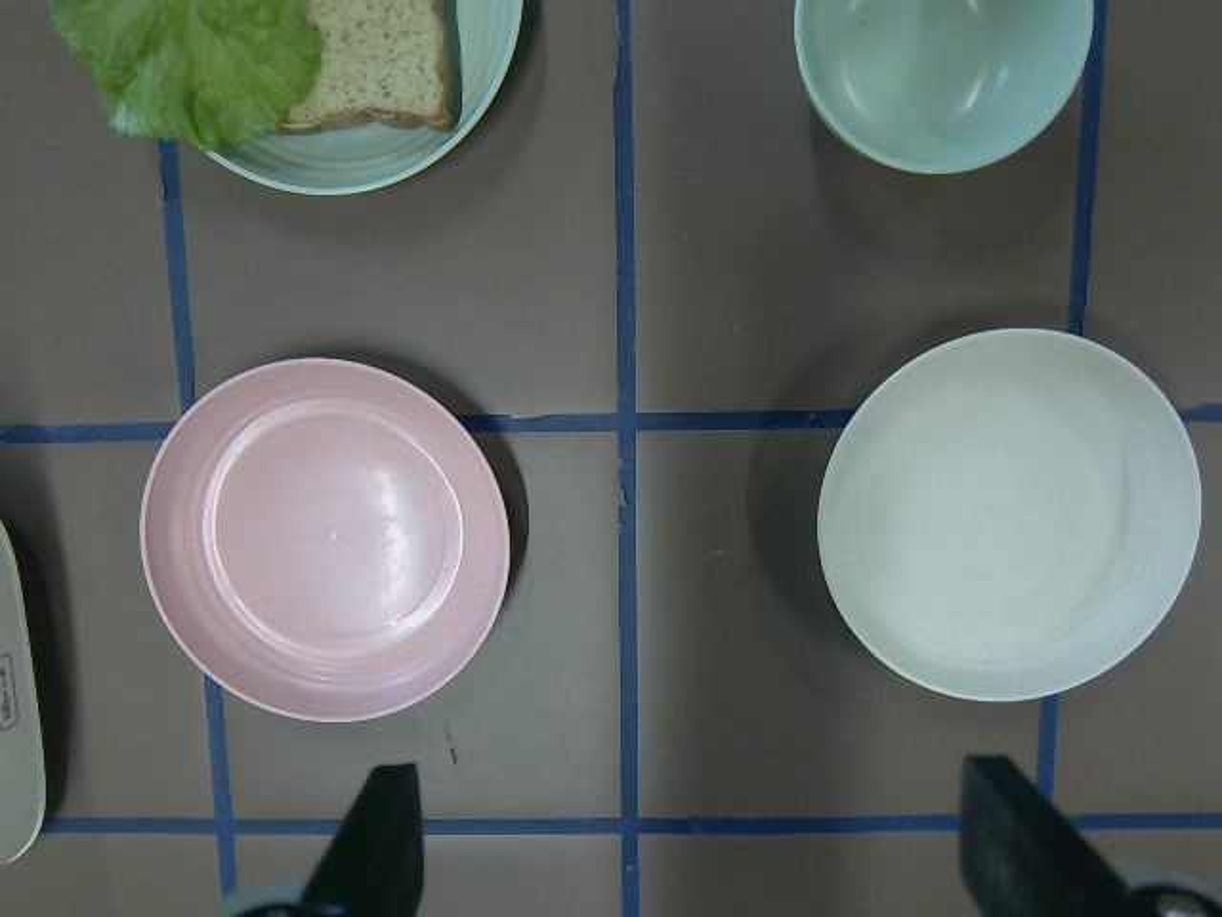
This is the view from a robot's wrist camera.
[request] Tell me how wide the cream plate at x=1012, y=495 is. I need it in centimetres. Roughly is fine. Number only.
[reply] 20
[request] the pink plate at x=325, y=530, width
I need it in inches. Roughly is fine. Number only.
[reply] 8
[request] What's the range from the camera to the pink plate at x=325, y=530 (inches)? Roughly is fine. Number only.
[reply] 20
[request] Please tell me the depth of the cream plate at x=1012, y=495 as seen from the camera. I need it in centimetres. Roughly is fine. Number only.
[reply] 48
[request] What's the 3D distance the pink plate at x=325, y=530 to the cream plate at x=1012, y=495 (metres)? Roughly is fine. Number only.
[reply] 0.38
